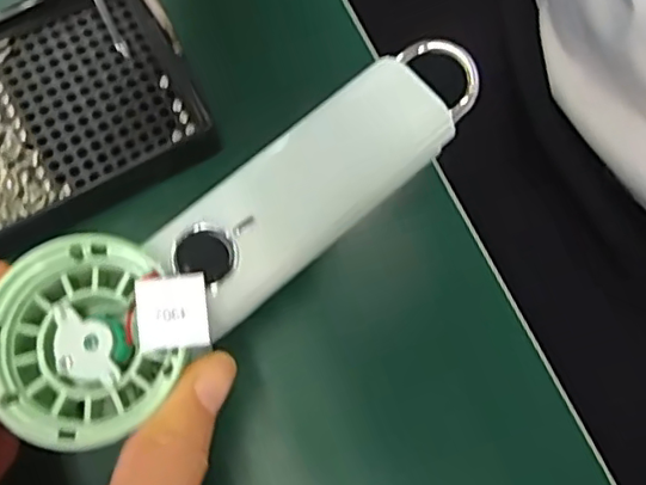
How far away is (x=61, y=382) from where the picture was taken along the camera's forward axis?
208 mm

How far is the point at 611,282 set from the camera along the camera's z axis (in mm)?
526

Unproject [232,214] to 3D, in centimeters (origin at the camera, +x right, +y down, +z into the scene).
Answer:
(-3.1, -1.0, 23.0)

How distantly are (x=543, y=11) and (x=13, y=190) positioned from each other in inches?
12.26

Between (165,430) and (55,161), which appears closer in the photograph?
(165,430)

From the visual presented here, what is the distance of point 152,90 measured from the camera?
273 millimetres

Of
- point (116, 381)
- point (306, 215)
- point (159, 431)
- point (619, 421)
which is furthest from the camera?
point (619, 421)

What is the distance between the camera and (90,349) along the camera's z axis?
0.21 metres

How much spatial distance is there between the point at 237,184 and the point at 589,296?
14.75 inches

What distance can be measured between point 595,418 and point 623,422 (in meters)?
0.02

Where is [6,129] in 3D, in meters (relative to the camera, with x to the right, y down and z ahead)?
(-0.125, -0.045, 0.265)

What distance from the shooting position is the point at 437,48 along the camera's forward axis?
0.841 ft

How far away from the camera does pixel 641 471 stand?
0.44m

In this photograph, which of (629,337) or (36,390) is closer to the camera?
(36,390)

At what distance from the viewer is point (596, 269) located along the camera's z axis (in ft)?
1.75

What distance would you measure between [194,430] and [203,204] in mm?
79

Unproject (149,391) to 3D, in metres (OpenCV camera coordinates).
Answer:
(-0.053, 0.045, 0.205)

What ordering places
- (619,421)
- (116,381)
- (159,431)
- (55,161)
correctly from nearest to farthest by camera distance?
(159,431) → (116,381) → (55,161) → (619,421)

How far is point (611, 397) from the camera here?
1.574ft

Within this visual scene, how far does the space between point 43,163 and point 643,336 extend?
42.5cm

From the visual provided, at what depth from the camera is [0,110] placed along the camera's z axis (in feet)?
0.88

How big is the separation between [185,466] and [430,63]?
16.6cm

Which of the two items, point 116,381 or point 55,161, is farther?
point 55,161
